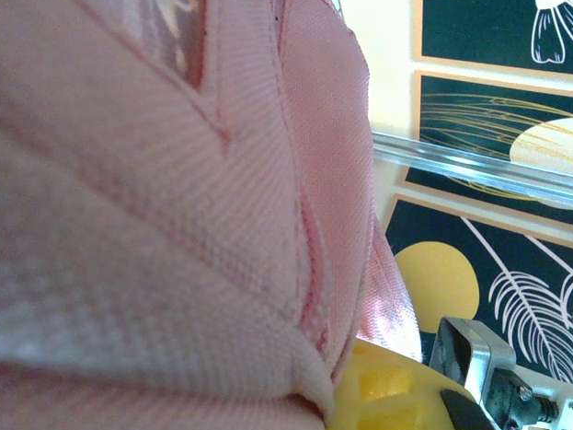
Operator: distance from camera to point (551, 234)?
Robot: 67.2cm
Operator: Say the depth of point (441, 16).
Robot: 45.8cm
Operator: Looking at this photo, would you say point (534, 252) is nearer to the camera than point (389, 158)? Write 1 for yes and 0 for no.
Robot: 1
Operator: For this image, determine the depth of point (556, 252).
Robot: 66.1cm
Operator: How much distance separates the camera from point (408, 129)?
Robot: 73.4cm
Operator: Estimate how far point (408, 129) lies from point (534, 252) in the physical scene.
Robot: 33.1cm
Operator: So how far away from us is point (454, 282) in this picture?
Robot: 69.9cm
